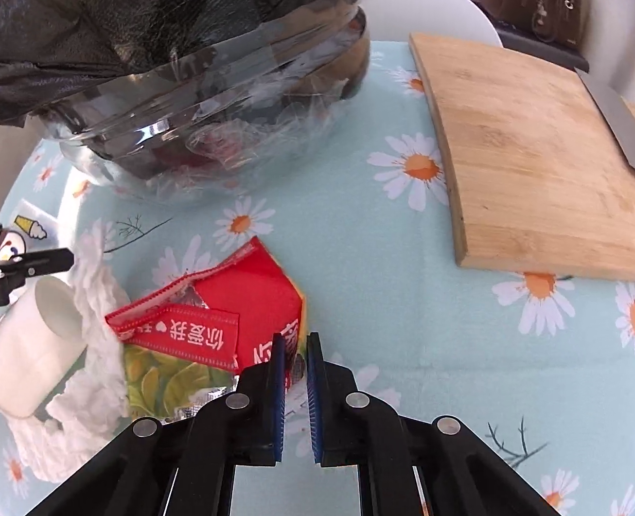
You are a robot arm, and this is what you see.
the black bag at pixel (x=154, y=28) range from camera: 6.3 centimetres
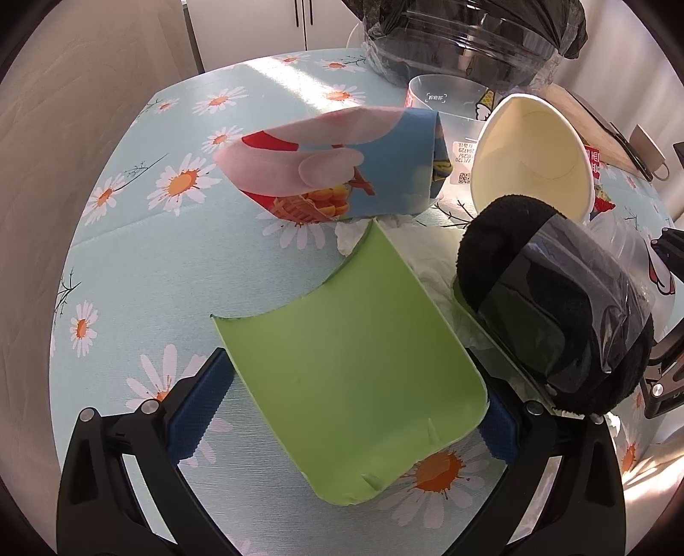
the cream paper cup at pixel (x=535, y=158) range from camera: 8.6 centimetres
